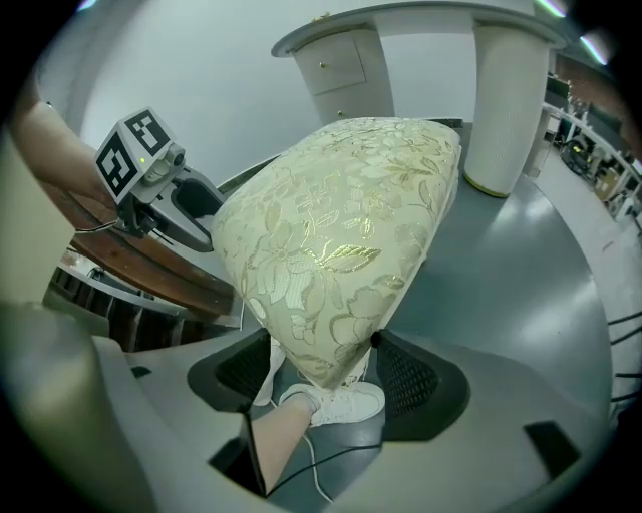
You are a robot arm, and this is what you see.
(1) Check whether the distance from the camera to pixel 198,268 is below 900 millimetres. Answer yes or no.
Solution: yes
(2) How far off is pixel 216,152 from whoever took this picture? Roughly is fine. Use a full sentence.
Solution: The z-distance from the camera to pixel 216,152 is 1101 millimetres.
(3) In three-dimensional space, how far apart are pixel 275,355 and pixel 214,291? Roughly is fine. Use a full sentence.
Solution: The straight-line distance between pixel 275,355 and pixel 214,291 is 376 millimetres.
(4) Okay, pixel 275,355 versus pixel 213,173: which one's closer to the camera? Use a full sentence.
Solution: Of pixel 275,355 and pixel 213,173, the camera is closer to pixel 275,355.
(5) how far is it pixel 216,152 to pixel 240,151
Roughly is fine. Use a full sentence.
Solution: Pixel 216,152 and pixel 240,151 sit about 251 millimetres from each other.
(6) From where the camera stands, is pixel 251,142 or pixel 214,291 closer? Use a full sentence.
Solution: Of pixel 251,142 and pixel 214,291, the one in front from the camera's view is pixel 214,291.
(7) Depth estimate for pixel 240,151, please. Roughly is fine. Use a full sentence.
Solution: Pixel 240,151 sits 1142 millimetres from the camera.
